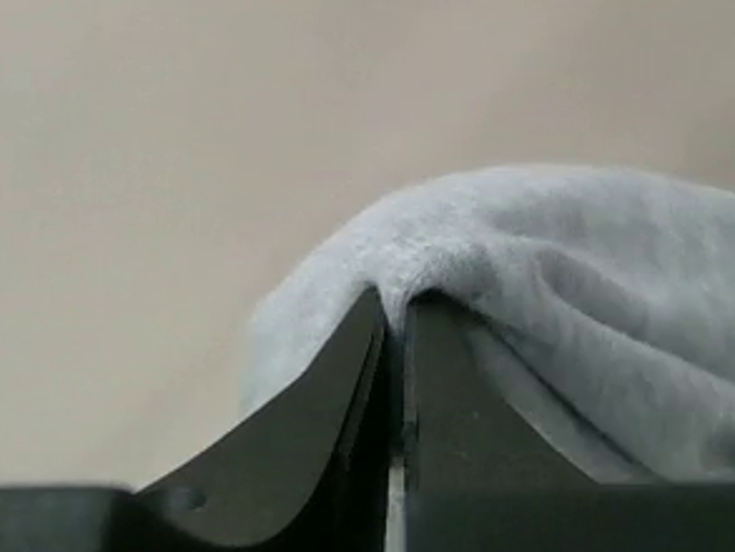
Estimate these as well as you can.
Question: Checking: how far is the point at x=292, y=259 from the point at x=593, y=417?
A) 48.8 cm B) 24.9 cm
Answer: A) 48.8 cm

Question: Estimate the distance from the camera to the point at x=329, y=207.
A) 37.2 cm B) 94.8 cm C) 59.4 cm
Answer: C) 59.4 cm

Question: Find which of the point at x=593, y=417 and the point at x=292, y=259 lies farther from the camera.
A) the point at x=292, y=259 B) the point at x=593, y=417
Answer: A) the point at x=292, y=259

